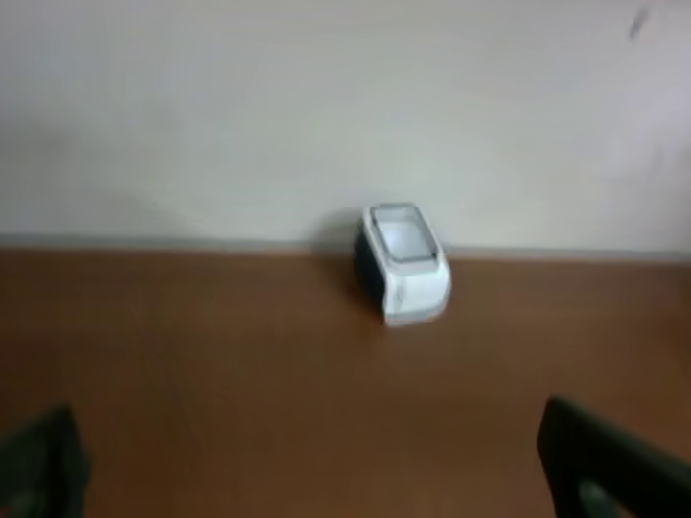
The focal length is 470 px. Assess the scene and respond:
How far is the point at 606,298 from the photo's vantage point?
27.68 inches

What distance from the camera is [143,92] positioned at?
0.475 metres

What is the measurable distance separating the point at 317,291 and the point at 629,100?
1.527 feet

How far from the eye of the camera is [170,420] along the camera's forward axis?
40.6 cm

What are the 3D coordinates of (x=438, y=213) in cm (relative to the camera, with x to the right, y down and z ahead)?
(12.9, -6.4, 66.6)

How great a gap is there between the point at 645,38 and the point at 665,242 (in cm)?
38.8

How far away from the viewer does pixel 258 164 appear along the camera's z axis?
55.6 cm

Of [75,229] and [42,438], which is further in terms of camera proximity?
[75,229]

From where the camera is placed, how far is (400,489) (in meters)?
0.404

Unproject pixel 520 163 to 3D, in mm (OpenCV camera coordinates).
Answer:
(233, -128, 642)

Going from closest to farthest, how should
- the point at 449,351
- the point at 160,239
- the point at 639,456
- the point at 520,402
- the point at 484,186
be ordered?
the point at 639,456 < the point at 520,402 < the point at 449,351 < the point at 160,239 < the point at 484,186

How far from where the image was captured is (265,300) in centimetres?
55.4

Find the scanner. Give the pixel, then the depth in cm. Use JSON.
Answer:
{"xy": [399, 262], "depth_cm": 54.9}

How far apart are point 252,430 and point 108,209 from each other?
32.5 cm

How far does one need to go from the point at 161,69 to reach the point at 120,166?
4.89 inches

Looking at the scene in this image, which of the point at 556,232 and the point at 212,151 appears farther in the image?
the point at 556,232

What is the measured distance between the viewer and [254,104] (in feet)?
1.672

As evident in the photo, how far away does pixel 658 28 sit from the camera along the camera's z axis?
562mm
